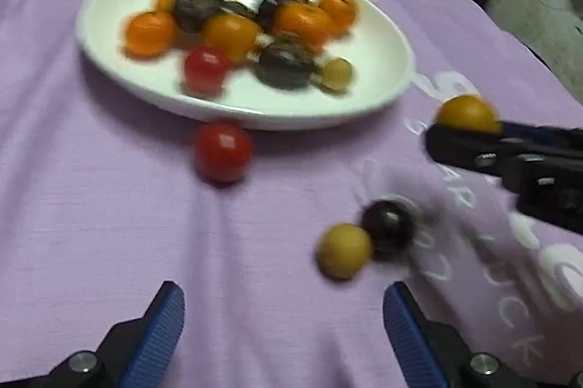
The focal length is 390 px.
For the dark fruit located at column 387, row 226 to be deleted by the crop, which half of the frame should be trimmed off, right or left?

right

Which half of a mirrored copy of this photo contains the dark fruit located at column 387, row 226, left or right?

left

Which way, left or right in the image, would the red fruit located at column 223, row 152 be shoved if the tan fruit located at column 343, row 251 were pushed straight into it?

left

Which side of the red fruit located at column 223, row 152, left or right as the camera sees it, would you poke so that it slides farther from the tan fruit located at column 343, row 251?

right

